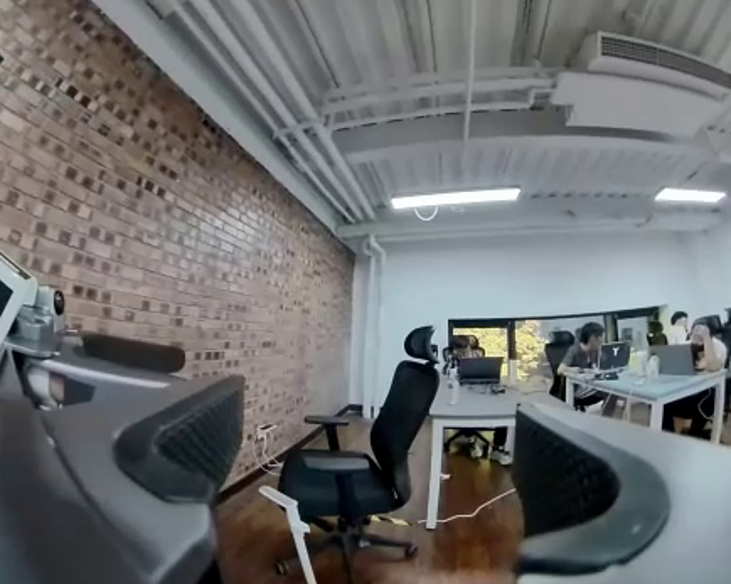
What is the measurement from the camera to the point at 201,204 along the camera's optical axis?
1.236 metres

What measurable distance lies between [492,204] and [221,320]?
9.868ft

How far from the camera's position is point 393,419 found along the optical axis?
1151mm

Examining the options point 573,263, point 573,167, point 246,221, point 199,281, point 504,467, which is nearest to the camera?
point 199,281

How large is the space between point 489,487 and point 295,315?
208.0cm

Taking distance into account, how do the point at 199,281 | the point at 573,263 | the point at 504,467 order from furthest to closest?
the point at 573,263
the point at 504,467
the point at 199,281

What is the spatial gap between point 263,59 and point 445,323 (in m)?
3.388

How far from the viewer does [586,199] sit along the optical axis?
2618 millimetres

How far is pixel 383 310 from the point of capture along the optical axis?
347.2 cm

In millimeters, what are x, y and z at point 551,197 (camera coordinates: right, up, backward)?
(2485, 1205, -2754)

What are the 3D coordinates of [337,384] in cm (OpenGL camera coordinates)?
(-35.1, -117.1, -315.4)

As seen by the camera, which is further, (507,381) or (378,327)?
(378,327)

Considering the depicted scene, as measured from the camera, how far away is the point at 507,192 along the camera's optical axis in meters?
1.906

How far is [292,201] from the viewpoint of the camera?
214.1 cm

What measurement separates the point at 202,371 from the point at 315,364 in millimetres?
1411

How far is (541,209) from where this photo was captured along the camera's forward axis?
267.2 centimetres

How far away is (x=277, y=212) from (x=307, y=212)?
1.732 feet

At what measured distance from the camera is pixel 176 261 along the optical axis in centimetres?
111.9

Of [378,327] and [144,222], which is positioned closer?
[144,222]

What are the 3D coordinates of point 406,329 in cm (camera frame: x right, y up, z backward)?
(56.4, -51.5, -347.4)

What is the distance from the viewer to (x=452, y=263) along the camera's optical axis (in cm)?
342.8

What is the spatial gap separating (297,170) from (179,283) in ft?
4.995

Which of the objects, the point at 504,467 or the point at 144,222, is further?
the point at 504,467
